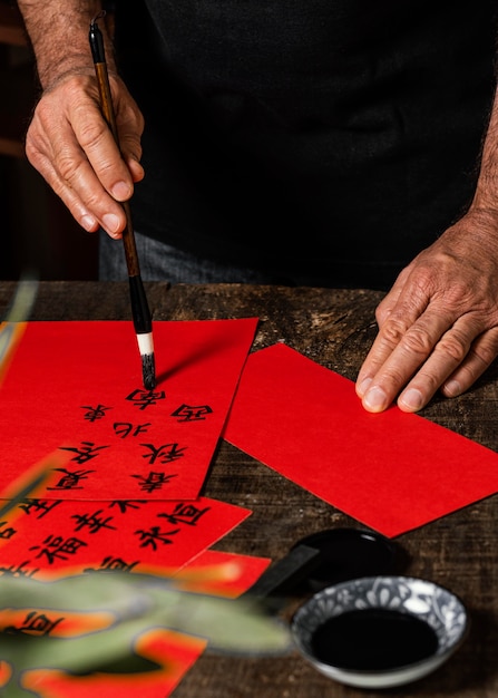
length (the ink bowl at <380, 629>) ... 102 mm
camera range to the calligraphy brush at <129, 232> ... 1245 mm
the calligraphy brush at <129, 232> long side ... 303 mm
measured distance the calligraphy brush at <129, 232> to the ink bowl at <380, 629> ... 474 mm
